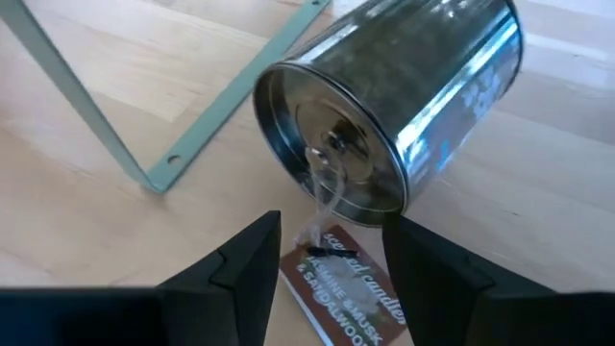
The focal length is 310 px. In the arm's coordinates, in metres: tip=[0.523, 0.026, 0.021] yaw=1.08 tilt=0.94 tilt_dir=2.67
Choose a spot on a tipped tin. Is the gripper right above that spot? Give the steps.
Tipped tin: pixel (394, 107)
Spot straight below the gripper: (332, 255)
Error right in the picture ≈ 0.017 m
Error up in the picture ≈ 0.025 m
Picture right, in the arm's axes = (cos(yaw), sin(yaw)) = (cos(1.08), sin(1.08)) = (0.471, 0.882)
Picture up, in the arm's axes = (-sin(yaw), cos(yaw)) = (-0.882, 0.471)
Move = error right × picture right + error up × picture up = 0.017 × (0.471, 0.882) + 0.025 × (-0.882, 0.471) = (-0.014, 0.027) m
New position = tip + move = (0.523, 0.026) + (-0.014, 0.027) = (0.509, 0.053) m
Length of the move = √((-0.014)² + 0.027²) = 0.030 m
Lined up (within 0.02 m)? 0.030 ≥ 0.02, so no
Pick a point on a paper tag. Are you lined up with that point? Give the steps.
Paper tag: pixel (341, 289)
Spot straight below the gripper: (332, 255)
Error right in the picture ≈ 0.003 m
Error up in the picture ≈ -0.014 m
Picture right, in the arm's axes = (cos(yaw), sin(yaw)) = (cos(1.08), sin(1.08)) = (0.471, 0.882)
Picture up, in the arm's axes = (-sin(yaw), cos(yaw)) = (-0.882, 0.471)
Move = error right × picture right + error up × picture up = 0.003 × (0.471, 0.882) + (-0.014) × (-0.882, 0.471) = (0.014, -0.004) m
New position = tip + move = (0.523, 0.026) + (0.014, -0.004) = (0.537, 0.022) m
Length of the move = √(0.014² + (-0.004)²) = 0.015 m
Lined up (within 0.02 m)? 0.015 < 0.02, so yes
